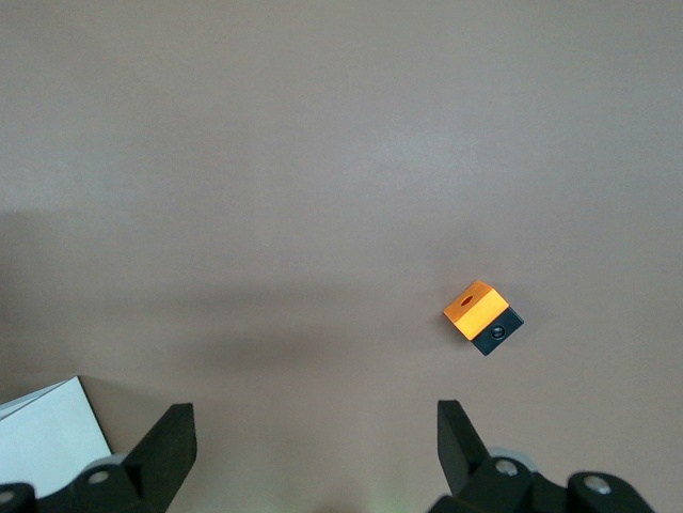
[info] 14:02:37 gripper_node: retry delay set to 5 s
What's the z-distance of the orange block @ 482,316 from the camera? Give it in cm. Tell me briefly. 55.3 centimetres from the camera.
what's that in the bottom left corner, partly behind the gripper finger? a white box-like object
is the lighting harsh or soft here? soft, with blurry shadows
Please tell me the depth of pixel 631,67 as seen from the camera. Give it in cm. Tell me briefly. About 57.9 centimetres.
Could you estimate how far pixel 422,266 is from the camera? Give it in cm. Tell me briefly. I'd say 62.1 centimetres.
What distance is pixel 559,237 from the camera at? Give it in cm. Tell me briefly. Estimated at 61.1 centimetres.
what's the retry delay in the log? 5 s
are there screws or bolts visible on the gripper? yes, there are
